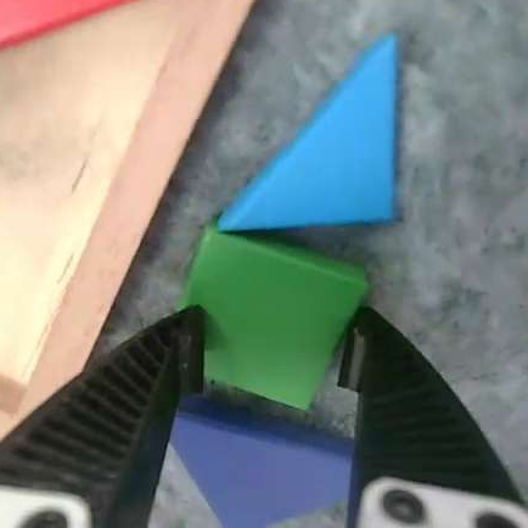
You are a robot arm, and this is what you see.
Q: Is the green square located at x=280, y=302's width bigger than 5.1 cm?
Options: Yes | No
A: No
